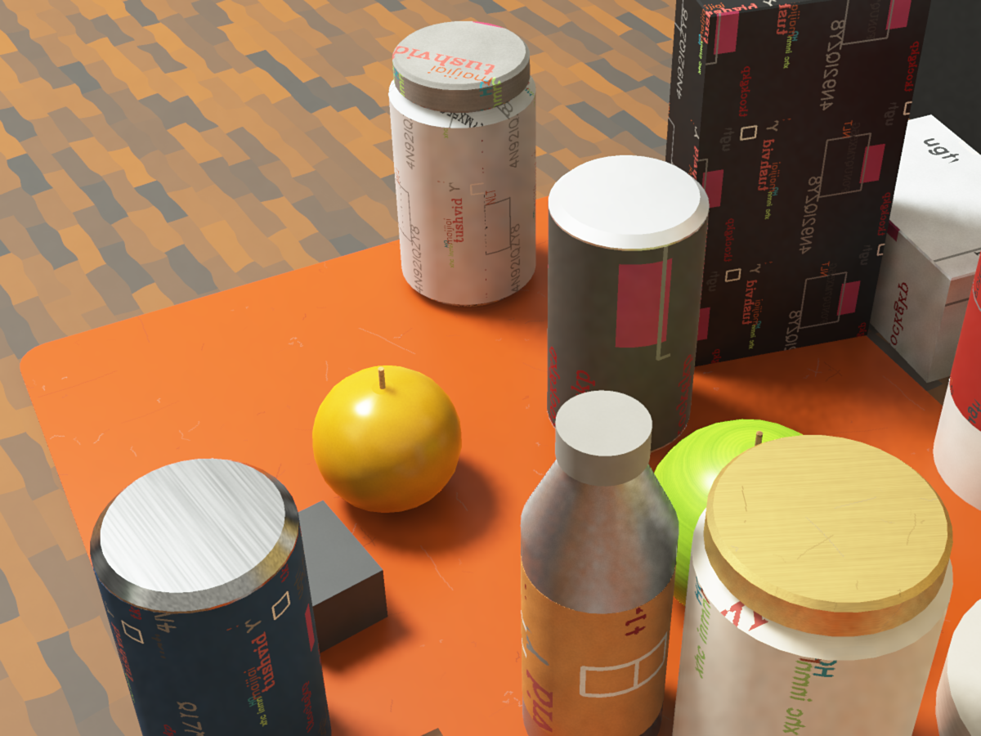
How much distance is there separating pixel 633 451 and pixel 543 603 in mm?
70

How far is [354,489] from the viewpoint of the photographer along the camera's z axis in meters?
0.601

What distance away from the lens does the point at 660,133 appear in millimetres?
865

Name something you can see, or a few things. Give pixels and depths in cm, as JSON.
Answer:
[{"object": "can", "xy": [212, 603], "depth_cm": 43.9}]

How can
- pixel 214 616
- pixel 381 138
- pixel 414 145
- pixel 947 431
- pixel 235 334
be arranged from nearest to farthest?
pixel 214 616 < pixel 947 431 < pixel 414 145 < pixel 235 334 < pixel 381 138

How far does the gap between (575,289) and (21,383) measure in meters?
0.285

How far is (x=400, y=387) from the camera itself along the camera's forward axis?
1.983 ft

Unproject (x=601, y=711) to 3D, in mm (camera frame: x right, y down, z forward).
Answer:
(38, 119, 505)

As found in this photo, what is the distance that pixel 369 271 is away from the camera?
764mm

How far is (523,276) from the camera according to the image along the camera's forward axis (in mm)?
737

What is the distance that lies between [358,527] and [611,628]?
177mm

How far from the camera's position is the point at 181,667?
1.495 ft

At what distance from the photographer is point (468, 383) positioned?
2.277ft

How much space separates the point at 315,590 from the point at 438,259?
21.3 centimetres

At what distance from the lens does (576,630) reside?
1.571 feet

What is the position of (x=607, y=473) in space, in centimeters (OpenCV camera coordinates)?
(3.6, 3.2, 44.6)

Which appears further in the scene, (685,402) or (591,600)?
(685,402)

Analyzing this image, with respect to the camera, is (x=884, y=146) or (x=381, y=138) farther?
(x=381, y=138)
